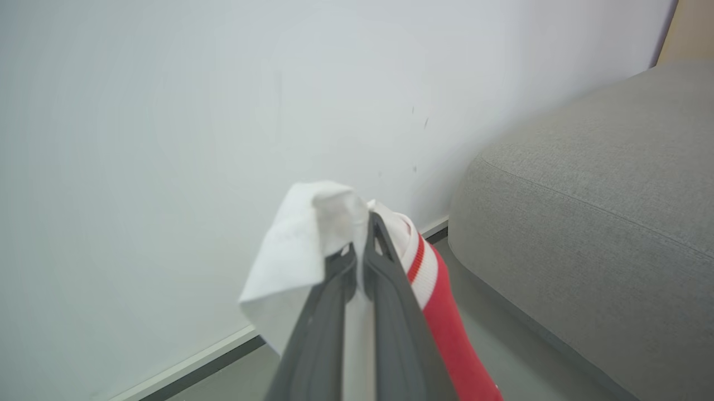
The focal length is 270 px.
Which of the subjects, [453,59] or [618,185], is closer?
[618,185]

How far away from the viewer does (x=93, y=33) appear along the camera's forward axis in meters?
0.255

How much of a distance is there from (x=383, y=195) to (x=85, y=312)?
0.522m

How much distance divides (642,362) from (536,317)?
5.25 inches

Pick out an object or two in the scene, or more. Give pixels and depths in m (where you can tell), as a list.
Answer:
- wall [167, 112]: 0.318 m
- clothing [289, 251]

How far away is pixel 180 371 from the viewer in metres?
0.475

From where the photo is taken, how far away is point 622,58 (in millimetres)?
850

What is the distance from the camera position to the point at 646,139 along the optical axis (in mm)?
376

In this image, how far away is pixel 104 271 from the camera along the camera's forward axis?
354 millimetres

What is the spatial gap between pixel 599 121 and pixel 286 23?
20.61 inches

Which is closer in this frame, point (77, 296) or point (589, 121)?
point (77, 296)

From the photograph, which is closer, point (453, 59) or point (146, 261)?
point (146, 261)

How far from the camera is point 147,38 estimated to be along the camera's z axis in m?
0.279

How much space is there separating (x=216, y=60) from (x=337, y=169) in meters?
0.237

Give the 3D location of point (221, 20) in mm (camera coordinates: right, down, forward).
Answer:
(-164, -226, 307)

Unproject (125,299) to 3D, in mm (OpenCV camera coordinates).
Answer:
(-351, 133, 383)

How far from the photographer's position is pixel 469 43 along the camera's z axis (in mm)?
509

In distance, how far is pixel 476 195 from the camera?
0.458 metres
